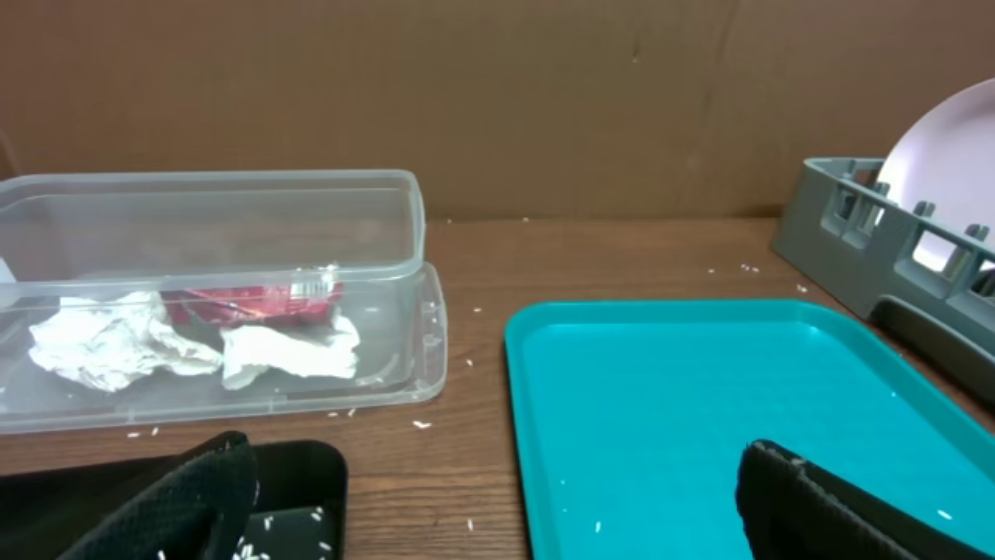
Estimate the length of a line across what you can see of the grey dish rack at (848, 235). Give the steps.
True size ≈ 9.7 cm
Edges: (872, 322), (938, 224)
Size in pixels = √((938 − 872)² + (322 − 224)²) = 118 px
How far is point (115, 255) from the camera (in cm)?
44.5
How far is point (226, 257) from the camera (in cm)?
46.8
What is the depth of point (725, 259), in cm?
55.0
